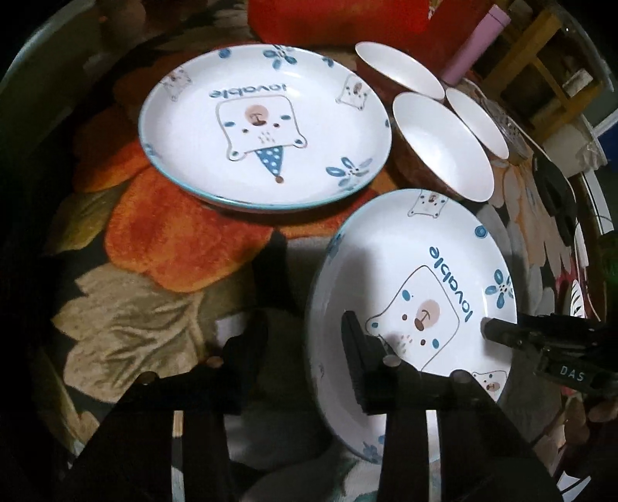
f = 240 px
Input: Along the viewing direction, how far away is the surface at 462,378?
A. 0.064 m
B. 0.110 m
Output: A.
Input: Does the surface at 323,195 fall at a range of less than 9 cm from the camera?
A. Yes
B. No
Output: B.
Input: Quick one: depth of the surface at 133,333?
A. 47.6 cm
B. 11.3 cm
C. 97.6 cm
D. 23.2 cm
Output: B.
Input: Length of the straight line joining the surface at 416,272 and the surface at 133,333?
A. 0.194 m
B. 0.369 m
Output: A.
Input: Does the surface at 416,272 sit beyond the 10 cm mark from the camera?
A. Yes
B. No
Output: A.
